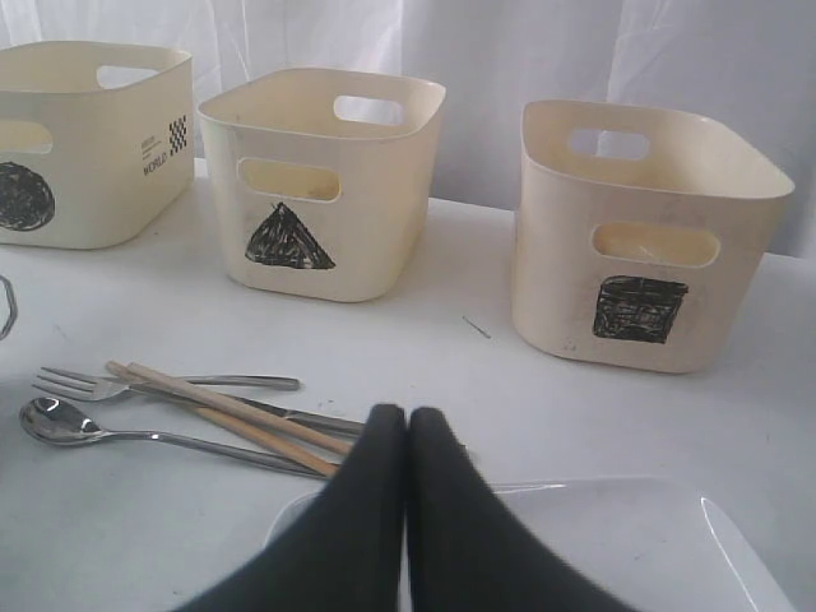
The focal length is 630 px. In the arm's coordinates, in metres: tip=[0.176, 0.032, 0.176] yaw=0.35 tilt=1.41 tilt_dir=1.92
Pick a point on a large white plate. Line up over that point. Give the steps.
Large white plate: at (647, 538)
Where the gripper would land: below the picture
Gap right in the picture ≈ 0.132 m
Gap up in the picture ≈ 0.131 m
Picture right, in the arm's axes = (cos(yaw), sin(yaw)) = (cos(0.35), sin(0.35)) = (0.939, 0.343)
Picture up, in the arm's axes = (-sin(yaw), cos(yaw)) = (-0.343, 0.939)
Move = gap right × picture right + gap up × picture up = 0.132 × (0.939, 0.343) + 0.131 × (-0.343, 0.939) = (0.079, 0.168) m
Target = tip + move = (0.176, 0.032) + (0.079, 0.168) = (0.255, 0.200) m
Length of the move = √(0.079² + 0.168²) = 0.186 m
Already lined up (within 0.02 m)? 0.186 ≥ 0.02, so no
